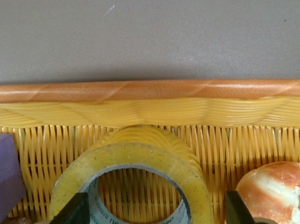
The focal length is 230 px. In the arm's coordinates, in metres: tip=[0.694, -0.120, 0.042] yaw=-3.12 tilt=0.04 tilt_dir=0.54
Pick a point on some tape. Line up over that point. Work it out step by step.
Tape: pixel (137, 196)
Going straight down, the gripper lands at: (161, 173)
Offset right in the image ≈ -0.022 m
Offset up in the image ≈ -0.022 m
Image right, in the arm's axes = (cos(yaw), sin(yaw)) = (cos(-3.12), sin(-3.12)) = (-1.000, -0.022)
Image up, in the arm's axes = (-sin(yaw), cos(yaw)) = (0.022, -1.000)
Move = offset right × image right + offset up × image up = -0.022 × (-1.000, -0.022) + (-0.022) × (0.022, -1.000) = (0.022, 0.022) m
Target = tip + move = (0.694, -0.120) + (0.022, 0.022) = (0.716, -0.098) m
Distance to move = √(0.022² + 0.022²) = 0.031 m
Already lined up (within 0.02 m)? 0.031 ≥ 0.02, so no
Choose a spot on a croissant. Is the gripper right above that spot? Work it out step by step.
Croissant: pixel (276, 191)
Going straight down, the gripper lands at: (161, 173)
Offset right in the image ≈ 0.084 m
Offset up in the image ≈ 0.001 m
Image right, in the arm's axes = (cos(yaw), sin(yaw)) = (cos(-3.12), sin(-3.12)) = (-1.000, -0.022)
Image up, in the arm's axes = (-sin(yaw), cos(yaw)) = (0.022, -1.000)
Move = offset right × image right + offset up × image up = 0.084 × (-1.000, -0.022) + 0.001 × (0.022, -1.000) = (-0.084, -0.003) m
Target = tip + move = (0.694, -0.120) + (-0.084, -0.003) = (0.610, -0.123) m
Distance to move = √((-0.084)² + (-0.003)²) = 0.084 m
Lined up (within 0.02 m)? 0.084 ≥ 0.02, so no
